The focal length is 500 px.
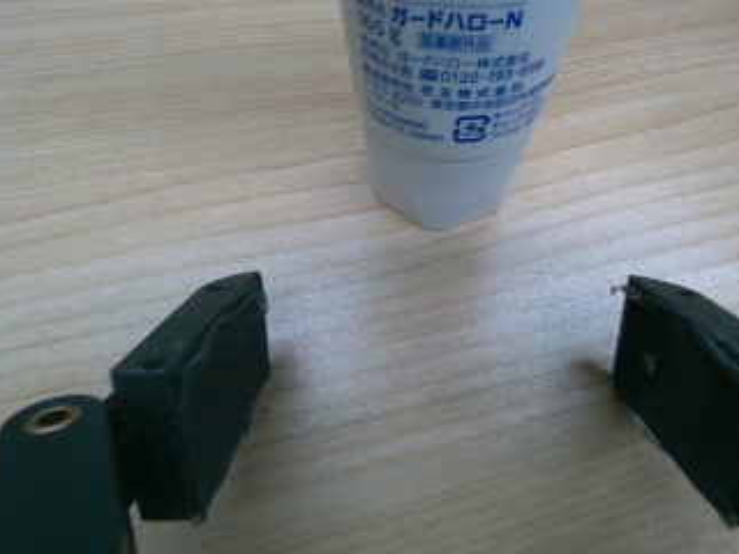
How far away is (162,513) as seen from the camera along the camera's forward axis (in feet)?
0.224

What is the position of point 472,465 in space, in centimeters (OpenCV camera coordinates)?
(2.0, 3.7, 9.7)

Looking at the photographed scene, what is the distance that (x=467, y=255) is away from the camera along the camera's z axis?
0.389 feet

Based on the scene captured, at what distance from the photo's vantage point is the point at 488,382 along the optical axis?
4.09 inches

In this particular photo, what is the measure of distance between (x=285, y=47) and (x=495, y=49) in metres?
0.099

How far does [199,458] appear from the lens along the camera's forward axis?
0.226 ft

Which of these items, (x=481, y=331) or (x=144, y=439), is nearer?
(x=144, y=439)

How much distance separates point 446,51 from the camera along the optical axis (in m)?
0.078

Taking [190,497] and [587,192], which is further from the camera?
[587,192]

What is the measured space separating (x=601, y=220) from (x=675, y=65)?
6.7 cm

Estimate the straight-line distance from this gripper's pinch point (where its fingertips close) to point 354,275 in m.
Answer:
0.021

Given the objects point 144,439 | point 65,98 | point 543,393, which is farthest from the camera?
point 65,98

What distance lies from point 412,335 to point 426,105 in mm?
48

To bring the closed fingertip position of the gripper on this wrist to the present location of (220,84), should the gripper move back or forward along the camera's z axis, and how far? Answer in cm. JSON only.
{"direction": "forward", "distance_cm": 3.7}

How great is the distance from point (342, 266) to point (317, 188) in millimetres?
24

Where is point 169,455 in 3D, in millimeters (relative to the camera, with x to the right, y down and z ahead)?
(-26, 23, 66)

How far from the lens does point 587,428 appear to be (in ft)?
0.324

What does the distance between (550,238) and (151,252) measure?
0.316 ft

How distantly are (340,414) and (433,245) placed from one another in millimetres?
45

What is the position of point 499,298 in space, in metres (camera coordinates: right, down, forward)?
(0.030, 0.005, 0.113)

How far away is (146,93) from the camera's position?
148 millimetres

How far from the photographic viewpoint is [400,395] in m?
0.104

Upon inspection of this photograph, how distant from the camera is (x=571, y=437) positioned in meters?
0.098

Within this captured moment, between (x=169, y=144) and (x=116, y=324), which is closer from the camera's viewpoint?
(x=116, y=324)

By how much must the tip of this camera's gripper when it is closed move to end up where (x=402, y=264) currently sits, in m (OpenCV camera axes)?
(-0.007, -0.011, 0.005)

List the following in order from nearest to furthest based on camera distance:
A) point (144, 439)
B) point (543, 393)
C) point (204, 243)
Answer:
point (144, 439) < point (543, 393) < point (204, 243)

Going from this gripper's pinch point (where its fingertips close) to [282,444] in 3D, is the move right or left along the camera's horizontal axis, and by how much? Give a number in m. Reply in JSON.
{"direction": "left", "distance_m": 0.033}
